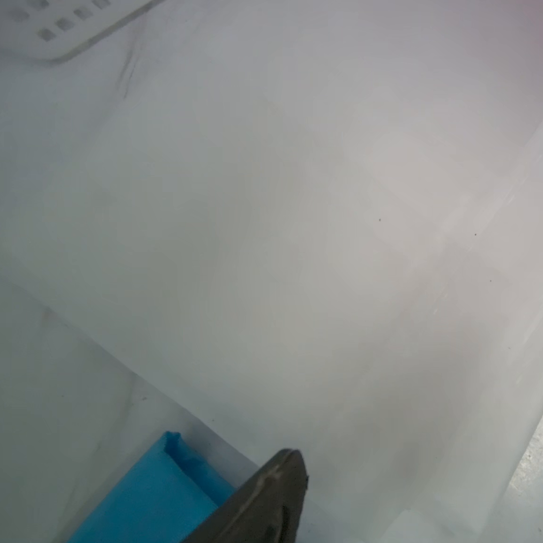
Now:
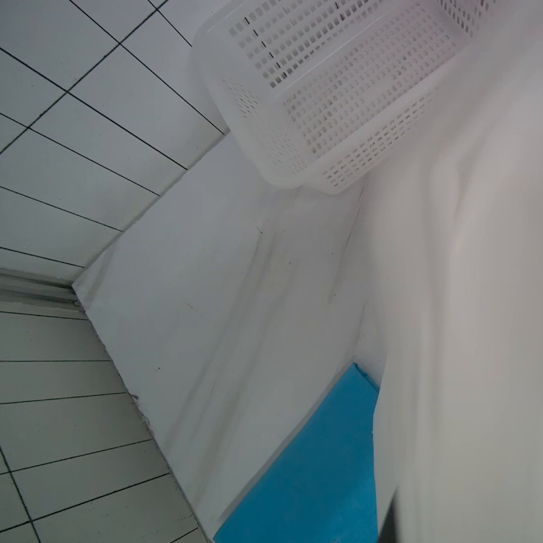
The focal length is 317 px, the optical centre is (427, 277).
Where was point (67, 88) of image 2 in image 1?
out of view
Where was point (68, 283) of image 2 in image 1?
out of view
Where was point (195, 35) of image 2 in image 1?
out of view
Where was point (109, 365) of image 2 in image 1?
out of view
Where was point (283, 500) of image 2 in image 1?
out of view
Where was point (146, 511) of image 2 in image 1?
out of view
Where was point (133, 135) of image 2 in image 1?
out of view
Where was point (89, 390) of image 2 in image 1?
out of view
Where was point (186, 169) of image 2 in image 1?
out of view
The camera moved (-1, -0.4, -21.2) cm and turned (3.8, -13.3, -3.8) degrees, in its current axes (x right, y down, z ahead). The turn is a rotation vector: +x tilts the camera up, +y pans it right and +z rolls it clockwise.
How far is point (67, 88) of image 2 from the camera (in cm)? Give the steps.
Same point in image 1: out of view, so can't triangulate
Depth ≈ 36.1 cm
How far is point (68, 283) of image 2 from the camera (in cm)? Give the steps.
Same point in image 1: out of view, so can't triangulate
Depth ≈ 46.8 cm
